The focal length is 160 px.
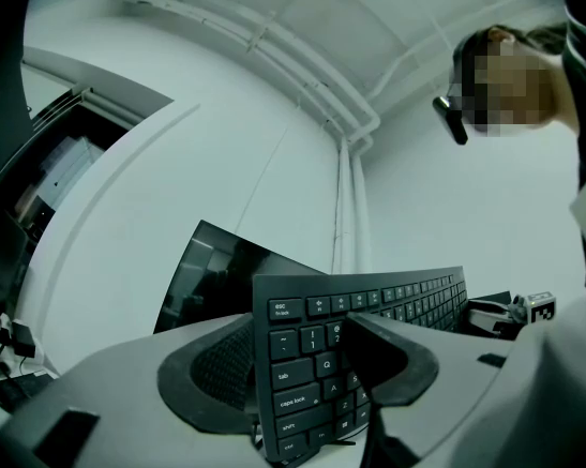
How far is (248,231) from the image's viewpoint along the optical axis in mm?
607

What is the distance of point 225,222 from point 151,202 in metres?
0.258

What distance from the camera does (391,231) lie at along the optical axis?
1105mm

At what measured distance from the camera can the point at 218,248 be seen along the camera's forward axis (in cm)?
30.2

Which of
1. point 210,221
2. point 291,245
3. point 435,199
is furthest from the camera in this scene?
point 435,199

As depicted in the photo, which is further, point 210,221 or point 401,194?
point 401,194

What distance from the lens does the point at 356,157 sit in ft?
5.032

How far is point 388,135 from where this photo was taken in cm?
164.0

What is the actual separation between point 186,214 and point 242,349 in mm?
547

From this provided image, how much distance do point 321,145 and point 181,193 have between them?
3.878 feet

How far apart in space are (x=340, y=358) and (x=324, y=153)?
1.389 meters

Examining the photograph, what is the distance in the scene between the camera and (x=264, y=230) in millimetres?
652

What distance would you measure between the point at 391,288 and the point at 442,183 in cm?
134.0

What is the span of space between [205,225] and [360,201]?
3.751 feet

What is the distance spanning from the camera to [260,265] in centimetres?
34.1

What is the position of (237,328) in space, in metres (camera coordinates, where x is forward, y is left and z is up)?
(0.066, 0.026, -0.043)

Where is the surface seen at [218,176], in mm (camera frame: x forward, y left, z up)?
(606, 304, 234)

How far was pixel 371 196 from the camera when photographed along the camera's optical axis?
4.760 ft

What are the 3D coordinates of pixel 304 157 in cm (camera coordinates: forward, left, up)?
(103.1, -7.7, 51.4)

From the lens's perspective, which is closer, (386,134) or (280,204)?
(280,204)

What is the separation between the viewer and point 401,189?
1.195 meters

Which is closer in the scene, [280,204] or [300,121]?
[280,204]

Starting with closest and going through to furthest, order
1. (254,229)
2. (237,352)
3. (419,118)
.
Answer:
(237,352) < (254,229) < (419,118)
